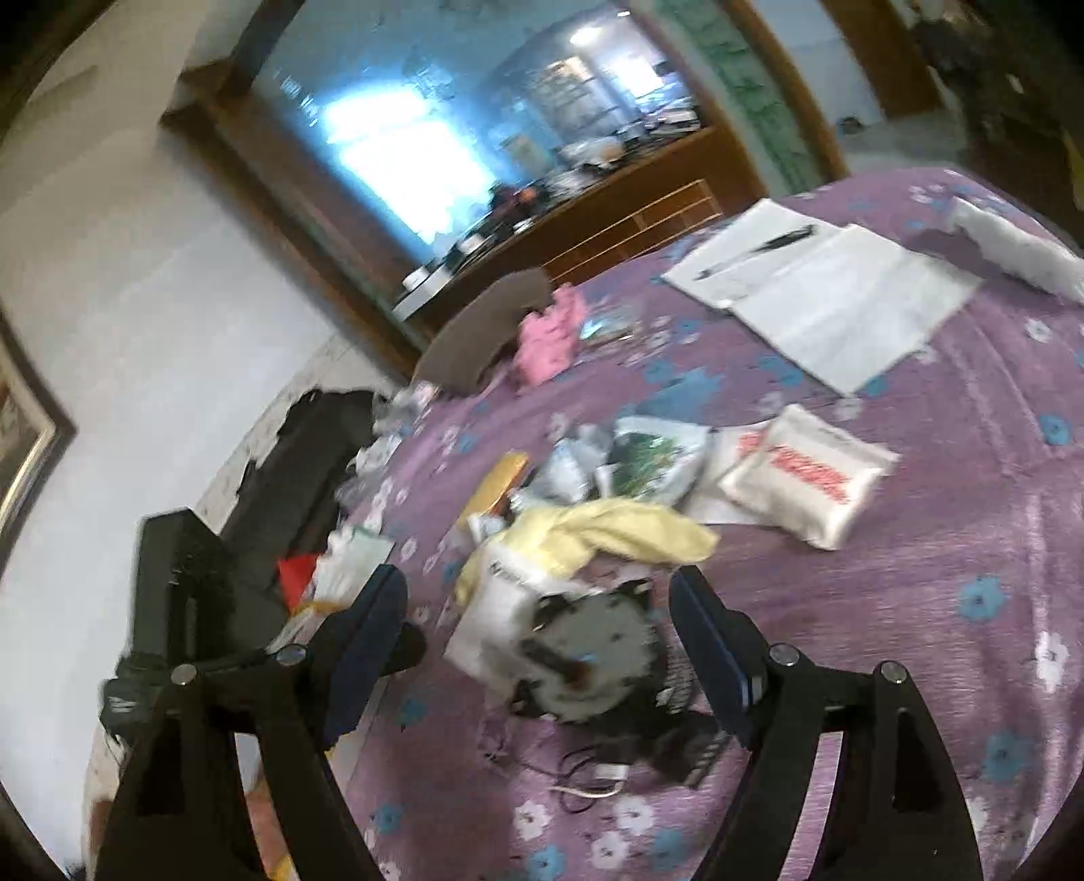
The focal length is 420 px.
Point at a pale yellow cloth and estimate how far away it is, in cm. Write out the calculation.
Position in the image: (559, 539)
Opposite edges: (508, 548), (700, 525)
Size in the image = sqrt((700 - 508)^2 + (548 - 525)^2) = 193 px
True size ≈ 10.3 cm
Depth = focal length * true size / size in the image = 420 * 10.3 / 193 = 22.4 cm
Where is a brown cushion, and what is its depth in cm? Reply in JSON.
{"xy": [483, 331], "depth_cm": 55.3}
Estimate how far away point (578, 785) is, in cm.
15.0
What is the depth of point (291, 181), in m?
1.070
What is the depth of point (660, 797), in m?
0.125
